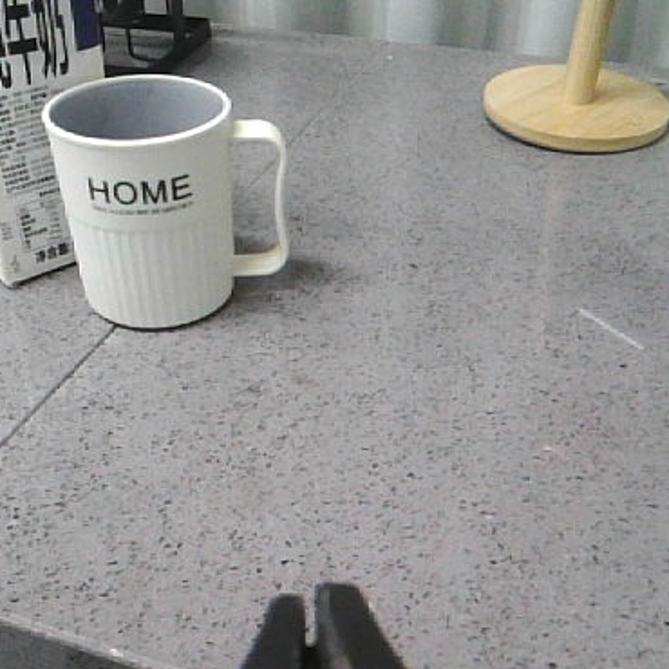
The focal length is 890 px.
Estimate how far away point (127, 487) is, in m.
0.351
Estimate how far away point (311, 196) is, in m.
0.542
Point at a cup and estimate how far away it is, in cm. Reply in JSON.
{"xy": [138, 143], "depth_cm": 36.9}
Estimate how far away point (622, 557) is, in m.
0.319
